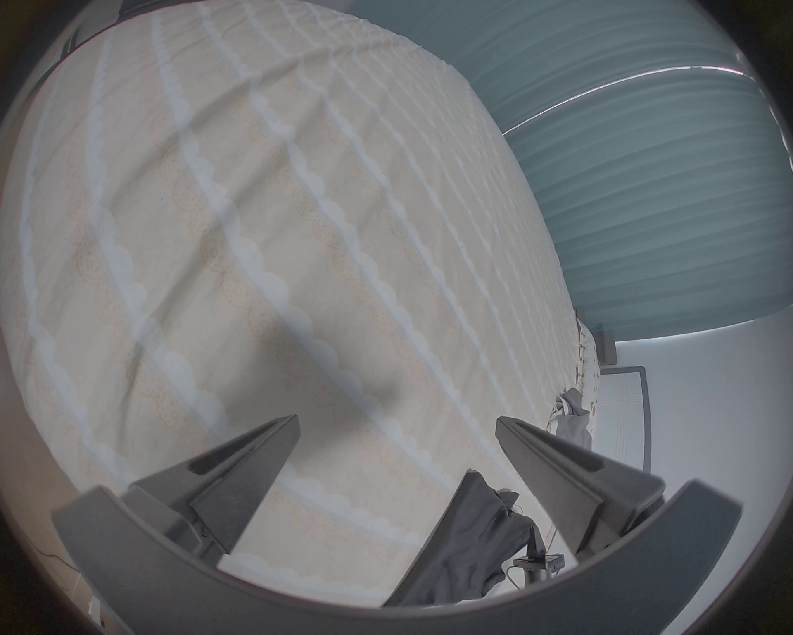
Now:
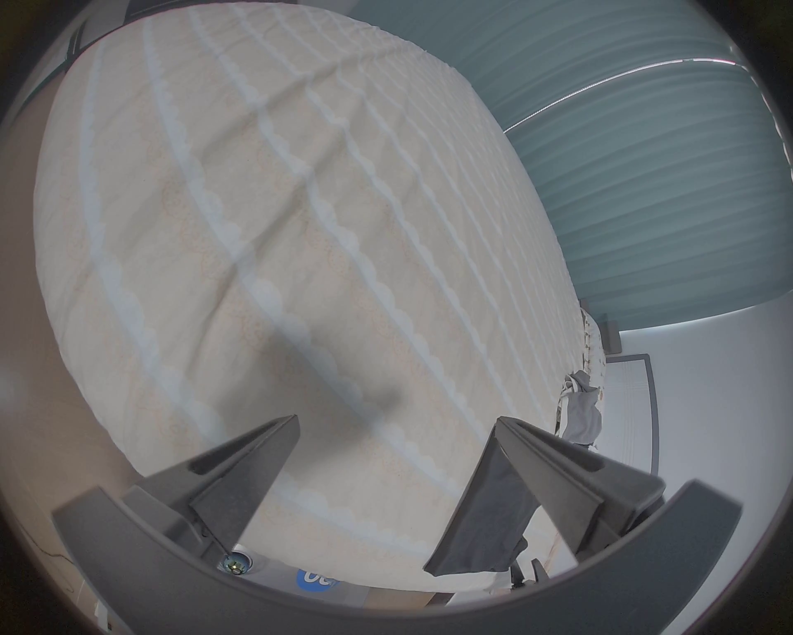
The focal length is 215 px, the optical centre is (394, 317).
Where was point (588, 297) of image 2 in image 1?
[584, 306]
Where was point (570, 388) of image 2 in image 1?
[560, 410]
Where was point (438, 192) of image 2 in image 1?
[410, 208]
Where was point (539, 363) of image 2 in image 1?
[526, 391]
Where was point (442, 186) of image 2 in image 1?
[418, 200]
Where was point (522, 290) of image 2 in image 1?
[511, 314]
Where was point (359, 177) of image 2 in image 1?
[299, 201]
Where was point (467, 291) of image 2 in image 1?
[439, 329]
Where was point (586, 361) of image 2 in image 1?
[580, 375]
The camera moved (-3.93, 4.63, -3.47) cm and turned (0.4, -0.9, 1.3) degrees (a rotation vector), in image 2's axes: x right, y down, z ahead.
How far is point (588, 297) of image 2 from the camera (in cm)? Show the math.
Same point in image 1: (584, 306)
Lens distortion: too large to triangulate
Depth by eye ~ 129.7 cm
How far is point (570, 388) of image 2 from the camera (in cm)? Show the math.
Same point in image 1: (560, 410)
Lens distortion: too large to triangulate
Depth by eye ~ 52.8 cm
